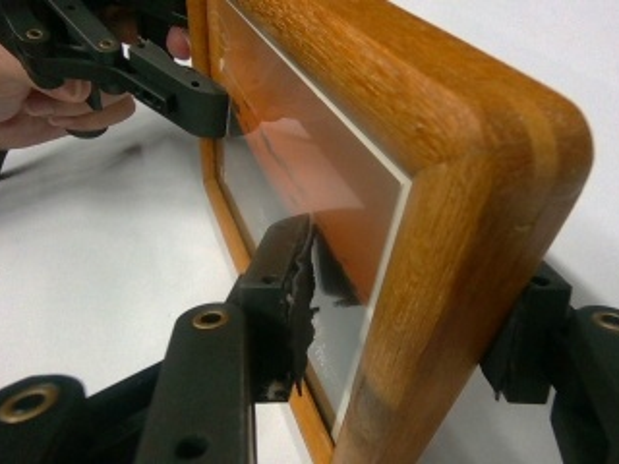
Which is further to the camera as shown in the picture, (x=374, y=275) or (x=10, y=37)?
(x=10, y=37)

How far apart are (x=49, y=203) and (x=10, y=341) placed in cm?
10.3

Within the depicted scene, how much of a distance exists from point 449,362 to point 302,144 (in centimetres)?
5.2

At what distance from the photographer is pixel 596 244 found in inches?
5.91

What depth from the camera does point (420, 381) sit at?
0.069 m

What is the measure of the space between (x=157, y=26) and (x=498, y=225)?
21.6 cm

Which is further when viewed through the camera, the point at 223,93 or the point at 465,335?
the point at 223,93

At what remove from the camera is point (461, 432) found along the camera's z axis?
0.127 meters

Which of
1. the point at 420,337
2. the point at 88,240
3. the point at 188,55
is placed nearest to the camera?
the point at 420,337

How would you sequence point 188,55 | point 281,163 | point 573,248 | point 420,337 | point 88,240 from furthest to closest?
point 88,240
point 188,55
point 573,248
point 281,163
point 420,337

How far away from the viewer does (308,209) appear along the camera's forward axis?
0.094 metres

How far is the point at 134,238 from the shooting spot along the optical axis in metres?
0.238

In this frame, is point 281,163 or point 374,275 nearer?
point 374,275

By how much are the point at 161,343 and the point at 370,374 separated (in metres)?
0.136

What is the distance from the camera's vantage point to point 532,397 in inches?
2.76

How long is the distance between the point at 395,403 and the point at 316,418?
0.048 m

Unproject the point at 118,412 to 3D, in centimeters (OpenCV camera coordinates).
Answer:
(-2.7, 2.6, 6.3)

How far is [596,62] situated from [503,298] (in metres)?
0.218

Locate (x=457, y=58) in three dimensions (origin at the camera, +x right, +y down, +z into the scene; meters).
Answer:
(0.020, -0.024, 0.056)

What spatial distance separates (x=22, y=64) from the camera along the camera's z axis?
0.176m

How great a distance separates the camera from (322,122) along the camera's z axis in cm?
7.8

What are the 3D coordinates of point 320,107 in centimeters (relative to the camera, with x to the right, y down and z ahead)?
(0.2, -2.3, 7.7)

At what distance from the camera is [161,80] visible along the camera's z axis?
0.163 meters
